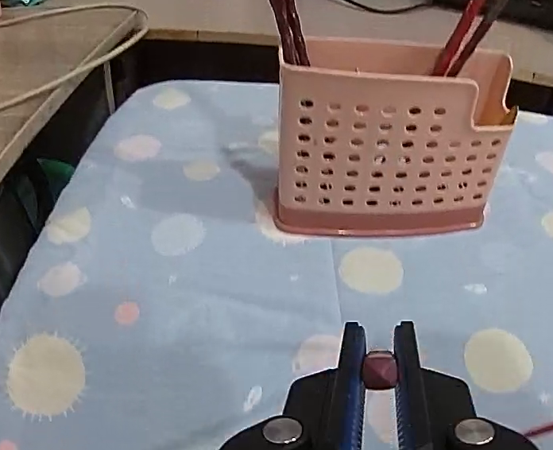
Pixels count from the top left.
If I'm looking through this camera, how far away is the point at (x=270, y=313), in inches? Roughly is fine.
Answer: Approximately 14 in.
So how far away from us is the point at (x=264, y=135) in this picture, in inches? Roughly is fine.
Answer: Approximately 20 in.
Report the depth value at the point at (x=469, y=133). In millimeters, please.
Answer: Approximately 340 mm.
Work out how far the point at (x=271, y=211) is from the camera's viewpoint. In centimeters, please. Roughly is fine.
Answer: Approximately 42 cm.
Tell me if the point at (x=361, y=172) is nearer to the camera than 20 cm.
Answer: No.
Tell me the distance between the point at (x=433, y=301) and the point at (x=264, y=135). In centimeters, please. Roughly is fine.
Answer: Approximately 25 cm.
